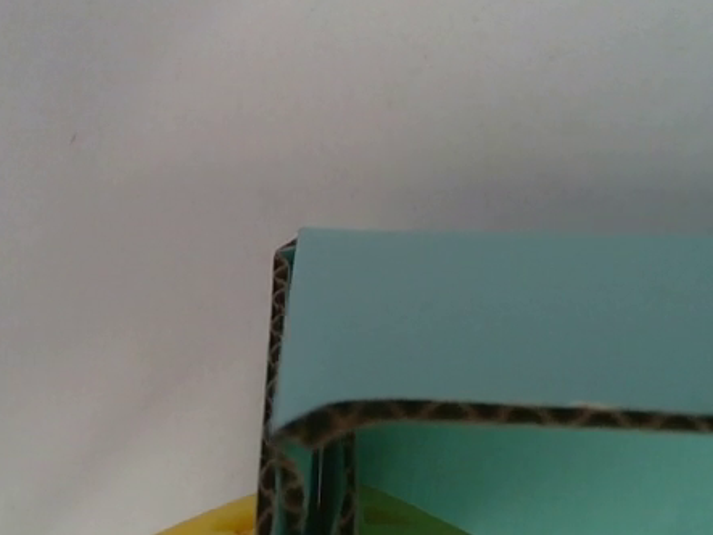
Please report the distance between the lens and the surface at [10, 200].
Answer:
About 13.6cm from the camera.
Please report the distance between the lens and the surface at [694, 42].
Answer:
About 11.1cm from the camera.
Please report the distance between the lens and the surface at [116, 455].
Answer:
About 14.4cm from the camera.
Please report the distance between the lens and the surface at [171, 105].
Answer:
About 12.7cm from the camera.
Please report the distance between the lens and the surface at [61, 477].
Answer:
About 14.8cm from the camera.
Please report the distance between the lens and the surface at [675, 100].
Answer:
About 11.3cm from the camera.
